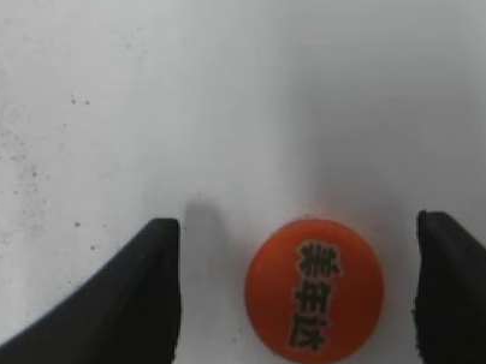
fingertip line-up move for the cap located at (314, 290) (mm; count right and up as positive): (3, -2)
